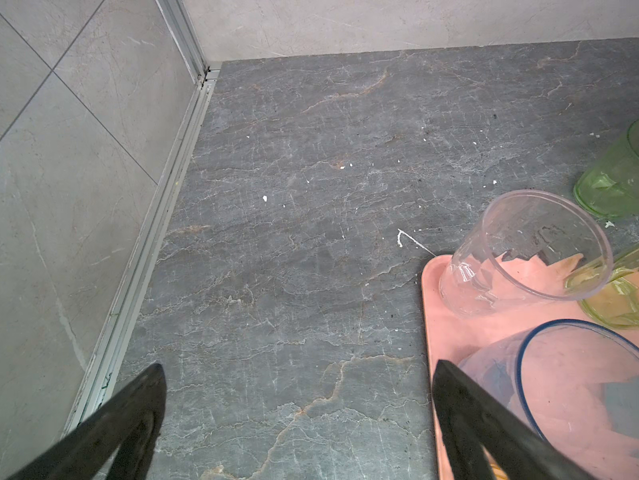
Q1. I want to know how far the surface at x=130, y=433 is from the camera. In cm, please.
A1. 8.0 cm

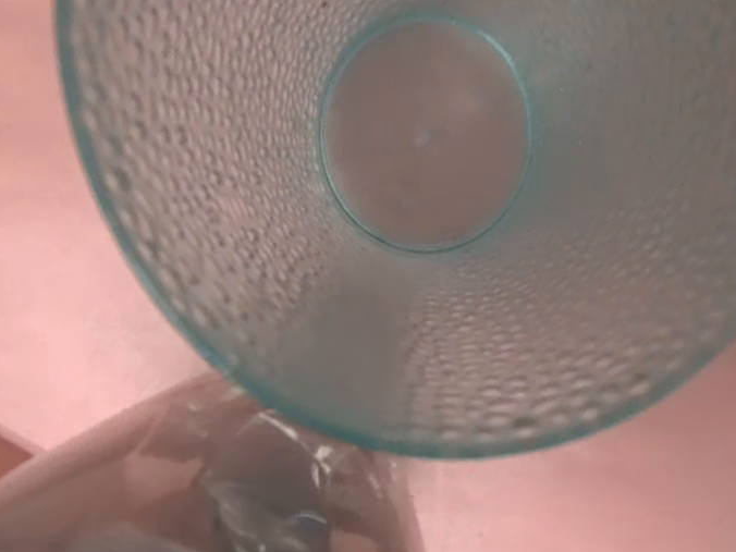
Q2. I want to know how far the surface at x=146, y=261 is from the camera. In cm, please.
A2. 7.6 cm

